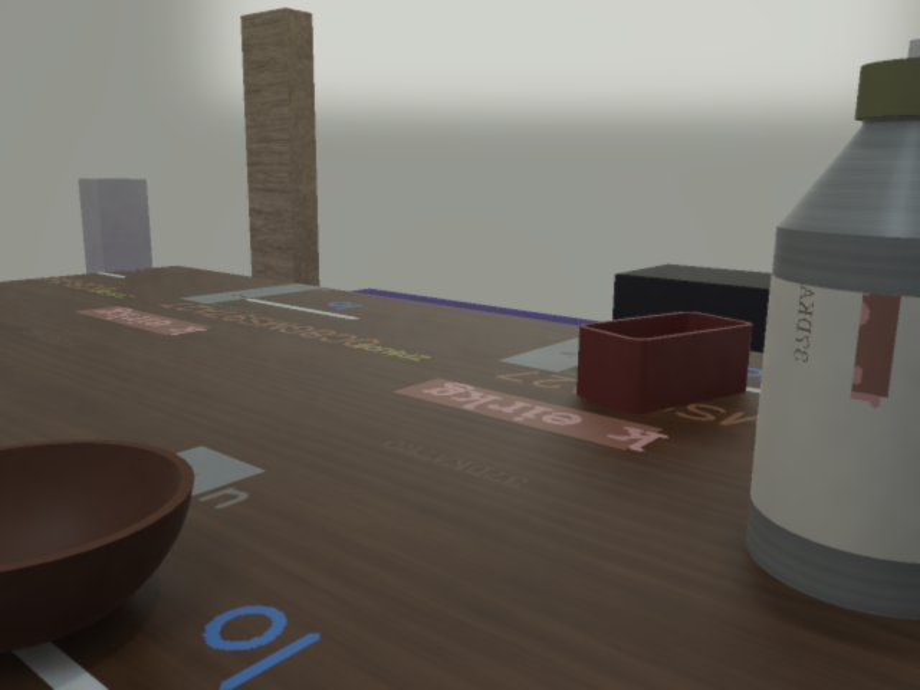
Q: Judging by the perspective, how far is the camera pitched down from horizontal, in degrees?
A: Approximately 12°.
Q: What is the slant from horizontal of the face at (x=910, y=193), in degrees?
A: Approximately 55°.
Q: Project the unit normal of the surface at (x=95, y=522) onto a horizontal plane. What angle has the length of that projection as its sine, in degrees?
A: Approximately 48°.
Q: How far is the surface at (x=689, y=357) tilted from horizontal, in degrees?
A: Approximately 90°.
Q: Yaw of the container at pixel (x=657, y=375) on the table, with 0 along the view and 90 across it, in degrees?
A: Approximately 57°.
